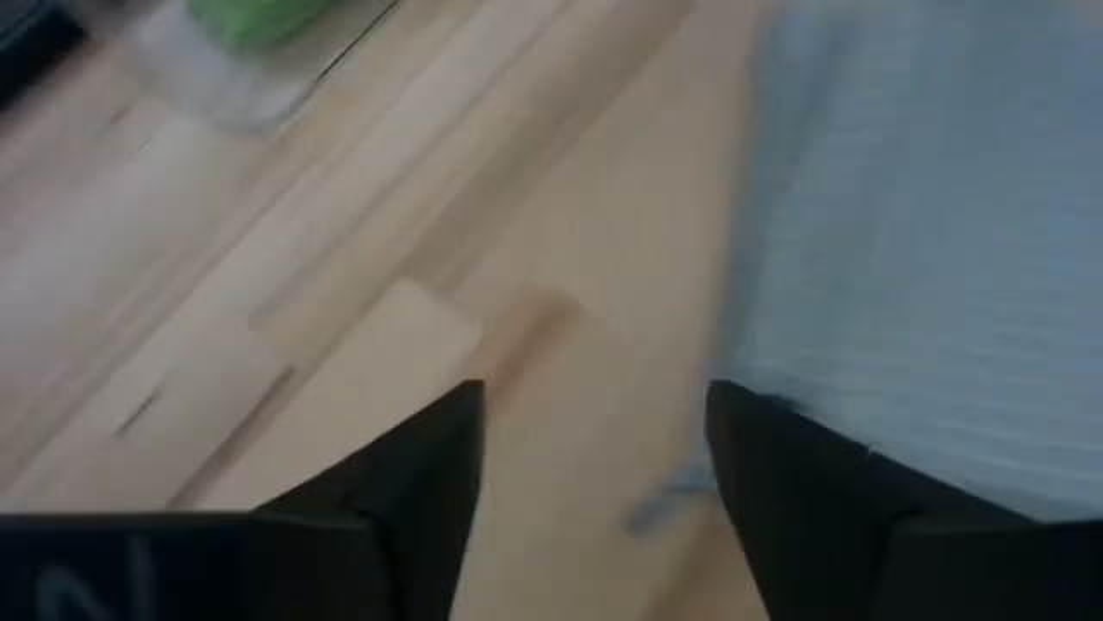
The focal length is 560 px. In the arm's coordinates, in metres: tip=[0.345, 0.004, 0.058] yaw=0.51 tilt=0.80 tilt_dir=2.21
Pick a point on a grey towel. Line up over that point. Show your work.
Grey towel: pixel (933, 242)
Going straight down, the gripper lands at: (620, 472)
Gap right in the picture ≈ 0.105 m
Gap up in the picture ≈ 0.069 m
Picture right, in the arm's axes = (cos(yaw), sin(yaw)) = (cos(0.51), sin(0.51)) = (0.873, 0.488)
Picture up, in the arm's axes = (-sin(yaw), cos(yaw)) = (-0.488, 0.873)
Move = gap right × picture right + gap up × picture up = 0.105 × (0.873, 0.488) + 0.069 × (-0.488, 0.873) = (0.058, 0.111) m
Goal = tip + move = (0.345, 0.004) + (0.058, 0.111) = (0.403, 0.115) m
Length of the move = √(0.058² + 0.111²) = 0.125 m
Lined up to begin with (within 0.02 m)? 0.125 ≥ 0.02, so no
